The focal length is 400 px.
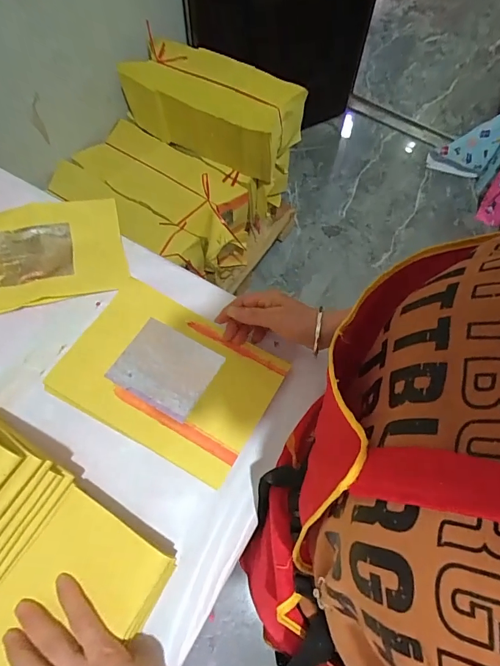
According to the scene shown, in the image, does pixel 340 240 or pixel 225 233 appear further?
pixel 340 240

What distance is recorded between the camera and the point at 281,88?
45.96 inches

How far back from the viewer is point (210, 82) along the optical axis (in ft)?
3.826

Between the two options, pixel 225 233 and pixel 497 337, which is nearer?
pixel 497 337

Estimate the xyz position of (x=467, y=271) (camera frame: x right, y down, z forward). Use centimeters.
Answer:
(11.0, -3.1, 19.7)

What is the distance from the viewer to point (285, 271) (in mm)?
1634

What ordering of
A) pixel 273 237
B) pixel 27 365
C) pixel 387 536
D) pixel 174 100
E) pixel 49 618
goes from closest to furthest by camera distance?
pixel 387 536 < pixel 49 618 < pixel 27 365 < pixel 174 100 < pixel 273 237

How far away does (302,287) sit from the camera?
64.52 inches

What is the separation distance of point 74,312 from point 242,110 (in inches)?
33.63

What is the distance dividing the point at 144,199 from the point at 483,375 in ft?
3.998

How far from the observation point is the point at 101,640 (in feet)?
1.053

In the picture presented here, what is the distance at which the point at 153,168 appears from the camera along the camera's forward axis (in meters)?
1.269

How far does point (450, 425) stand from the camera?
0.520 feet

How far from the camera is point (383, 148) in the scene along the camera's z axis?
2.083 meters

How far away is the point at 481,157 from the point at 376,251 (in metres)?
0.722

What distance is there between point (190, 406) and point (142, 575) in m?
0.165

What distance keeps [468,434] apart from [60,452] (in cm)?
41.2

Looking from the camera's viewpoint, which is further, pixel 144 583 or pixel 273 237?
pixel 273 237

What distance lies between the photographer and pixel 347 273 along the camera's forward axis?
168.5 cm

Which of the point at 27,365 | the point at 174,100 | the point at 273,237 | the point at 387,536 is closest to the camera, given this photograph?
the point at 387,536

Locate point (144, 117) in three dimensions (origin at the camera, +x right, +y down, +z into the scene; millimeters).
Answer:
(-325, -673, 1298)

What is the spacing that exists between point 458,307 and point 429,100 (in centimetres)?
268.2

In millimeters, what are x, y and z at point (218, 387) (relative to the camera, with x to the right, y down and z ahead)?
(-35, 62, 449)
